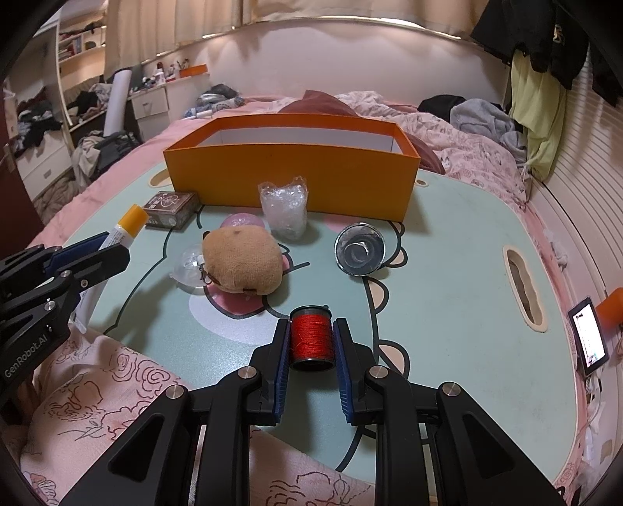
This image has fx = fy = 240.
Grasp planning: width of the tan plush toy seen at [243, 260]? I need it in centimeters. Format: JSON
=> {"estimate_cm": 4.9}
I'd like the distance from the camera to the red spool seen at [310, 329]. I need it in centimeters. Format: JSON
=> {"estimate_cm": 10.6}
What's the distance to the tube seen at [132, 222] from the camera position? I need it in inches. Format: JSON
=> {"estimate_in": 4.9}
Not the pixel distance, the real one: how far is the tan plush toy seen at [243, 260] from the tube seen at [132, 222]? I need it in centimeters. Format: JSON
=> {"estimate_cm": 8.3}
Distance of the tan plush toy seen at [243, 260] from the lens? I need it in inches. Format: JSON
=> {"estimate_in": 5.3}
